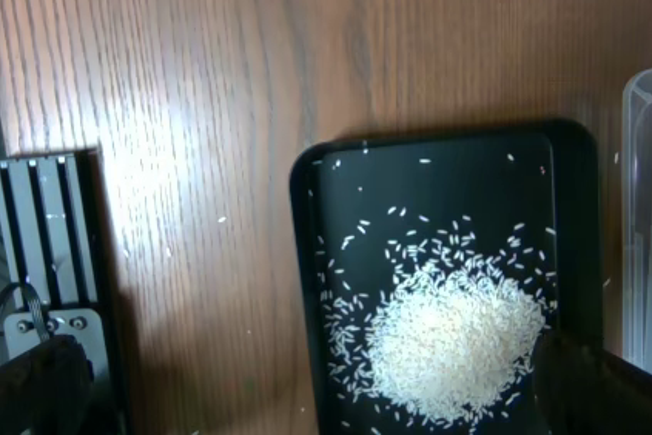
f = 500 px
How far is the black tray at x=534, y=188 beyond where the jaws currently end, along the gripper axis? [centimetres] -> about 23.6 centimetres
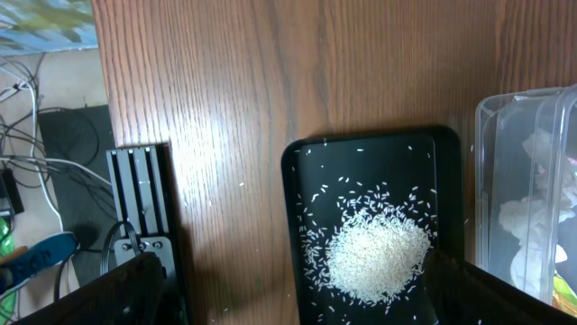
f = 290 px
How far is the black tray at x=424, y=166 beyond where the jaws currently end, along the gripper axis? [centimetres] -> about 23.6 centimetres
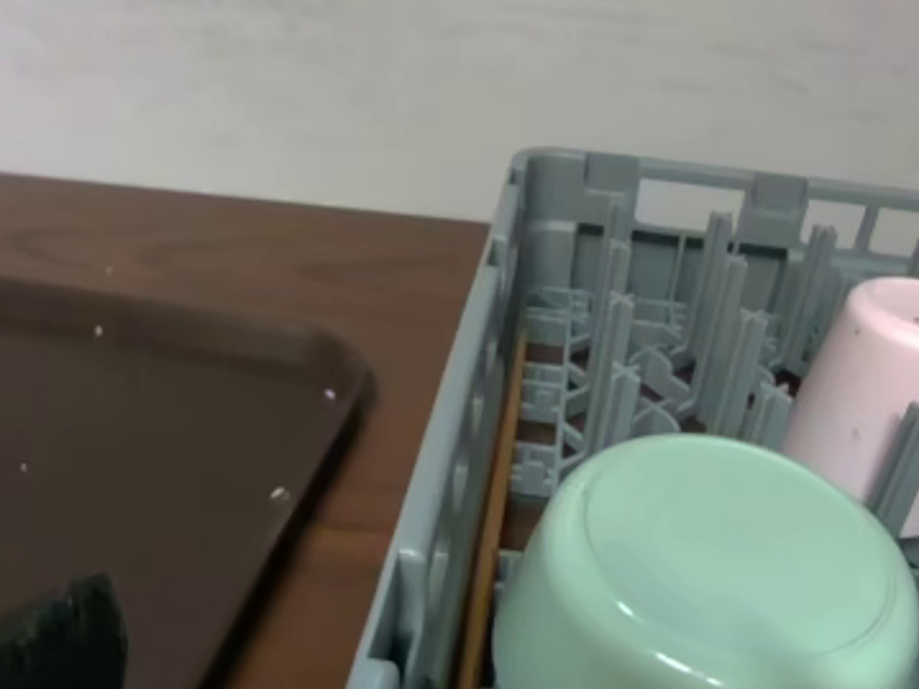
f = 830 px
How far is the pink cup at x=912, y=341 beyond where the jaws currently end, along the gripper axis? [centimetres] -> about 19.9 centimetres
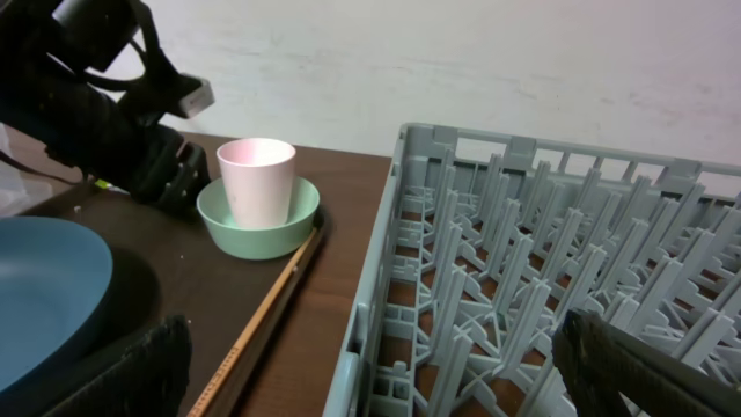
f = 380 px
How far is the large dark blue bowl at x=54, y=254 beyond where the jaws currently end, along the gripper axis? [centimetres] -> about 19.6 centimetres
